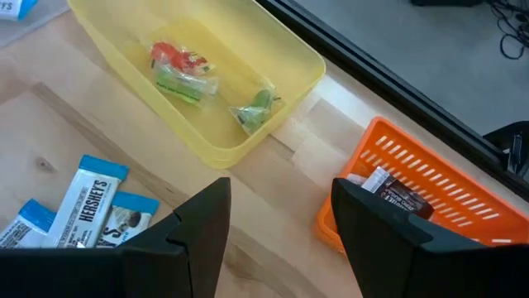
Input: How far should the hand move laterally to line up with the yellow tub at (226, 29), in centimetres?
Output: About 5.0 cm left.
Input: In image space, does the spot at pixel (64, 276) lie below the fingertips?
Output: Yes.
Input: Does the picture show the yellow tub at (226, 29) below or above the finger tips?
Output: The yellow tub at (226, 29) appears above the finger tips in the picture.
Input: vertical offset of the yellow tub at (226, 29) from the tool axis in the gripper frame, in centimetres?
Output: It's 7.3 cm up in the gripper's frame.
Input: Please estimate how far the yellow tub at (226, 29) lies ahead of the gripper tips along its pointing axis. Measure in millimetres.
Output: 218 mm along the approach axis.
